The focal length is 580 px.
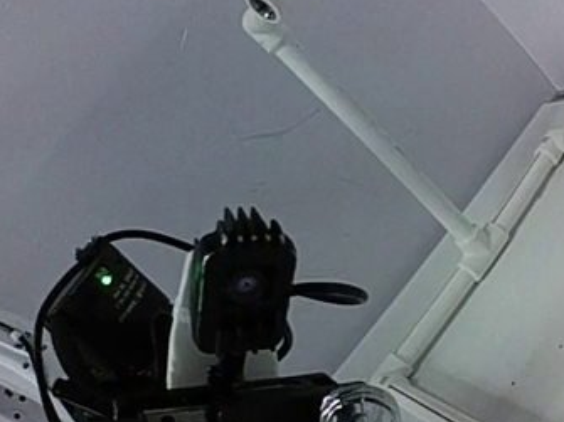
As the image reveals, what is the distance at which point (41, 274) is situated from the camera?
0.704 m

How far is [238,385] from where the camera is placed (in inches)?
9.58

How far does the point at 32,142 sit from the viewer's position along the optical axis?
699 mm

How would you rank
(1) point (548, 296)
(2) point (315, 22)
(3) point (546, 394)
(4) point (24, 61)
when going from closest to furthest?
1. (3) point (546, 394)
2. (1) point (548, 296)
3. (4) point (24, 61)
4. (2) point (315, 22)

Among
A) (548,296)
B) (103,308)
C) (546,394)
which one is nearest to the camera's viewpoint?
(103,308)

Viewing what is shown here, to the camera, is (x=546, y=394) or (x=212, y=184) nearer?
(x=546, y=394)

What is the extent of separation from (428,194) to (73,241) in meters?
0.442

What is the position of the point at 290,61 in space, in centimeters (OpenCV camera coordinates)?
(0.7, -15.2, 57.7)

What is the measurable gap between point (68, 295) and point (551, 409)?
0.373 meters

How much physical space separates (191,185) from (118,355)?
0.469 metres

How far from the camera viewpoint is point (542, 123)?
802 mm

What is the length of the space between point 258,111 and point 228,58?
8.3 cm

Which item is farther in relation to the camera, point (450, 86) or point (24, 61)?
point (450, 86)

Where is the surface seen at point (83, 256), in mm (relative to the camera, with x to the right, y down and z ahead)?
(-105, 24, 295)

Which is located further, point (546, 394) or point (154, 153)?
point (154, 153)

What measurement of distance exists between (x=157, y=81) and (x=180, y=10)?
100 mm

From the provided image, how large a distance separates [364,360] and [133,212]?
35.5cm

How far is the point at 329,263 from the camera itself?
789 mm

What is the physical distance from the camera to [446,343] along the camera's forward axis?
2.010ft

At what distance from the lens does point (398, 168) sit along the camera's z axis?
2.017ft

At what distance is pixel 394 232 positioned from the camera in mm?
808

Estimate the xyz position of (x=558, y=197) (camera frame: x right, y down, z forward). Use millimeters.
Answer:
(322, -16, 626)

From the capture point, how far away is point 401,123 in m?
0.805
